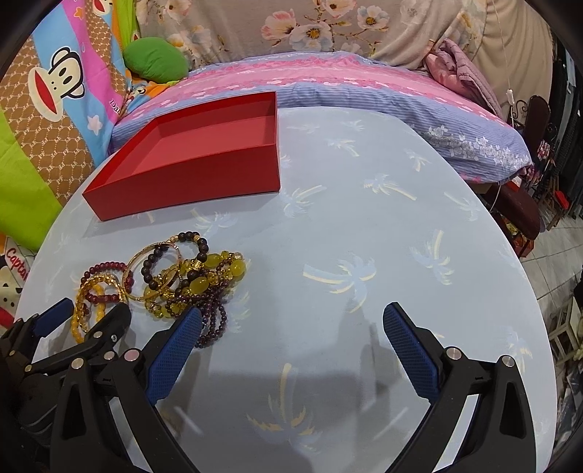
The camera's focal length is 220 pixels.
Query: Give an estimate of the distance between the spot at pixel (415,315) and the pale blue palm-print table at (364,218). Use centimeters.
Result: 9.2 centimeters.
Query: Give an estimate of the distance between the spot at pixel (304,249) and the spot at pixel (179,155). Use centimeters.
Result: 25.6 centimeters.
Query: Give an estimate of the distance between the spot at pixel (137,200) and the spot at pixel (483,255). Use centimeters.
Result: 35.0 centimeters.
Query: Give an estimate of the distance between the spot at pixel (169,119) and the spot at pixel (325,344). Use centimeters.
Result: 44.0 centimeters.
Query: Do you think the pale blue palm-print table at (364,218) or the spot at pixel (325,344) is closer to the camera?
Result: The spot at pixel (325,344).
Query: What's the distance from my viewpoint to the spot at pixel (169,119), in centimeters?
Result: 33.1 centimeters.
